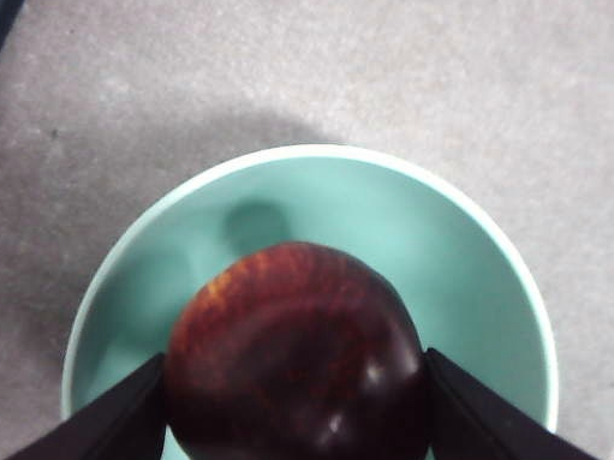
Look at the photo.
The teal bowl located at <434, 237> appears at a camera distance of 6.1 inches.
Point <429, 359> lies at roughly 4.5 inches from the camera.
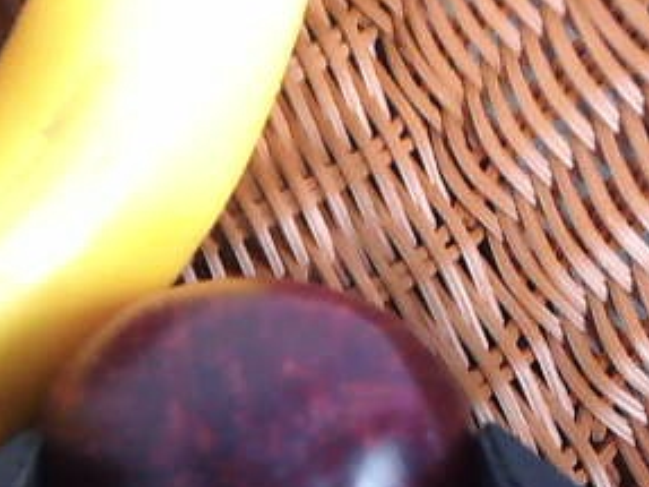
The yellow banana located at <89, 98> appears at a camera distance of 5.7 inches.
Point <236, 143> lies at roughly 6.0 inches from the camera.
